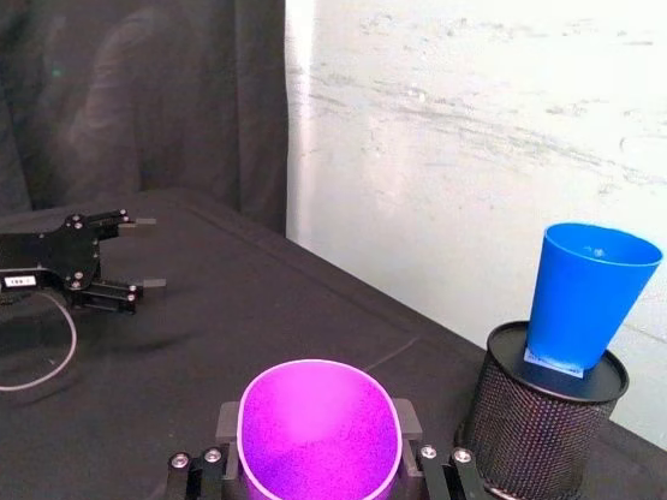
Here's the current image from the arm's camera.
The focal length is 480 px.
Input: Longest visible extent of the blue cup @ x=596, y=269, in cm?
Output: 9.5 centimeters
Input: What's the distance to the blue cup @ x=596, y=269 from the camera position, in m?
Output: 0.263 meters
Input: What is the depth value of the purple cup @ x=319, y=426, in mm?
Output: 172 millimeters
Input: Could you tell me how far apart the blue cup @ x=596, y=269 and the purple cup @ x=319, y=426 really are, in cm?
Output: 19.5 centimeters
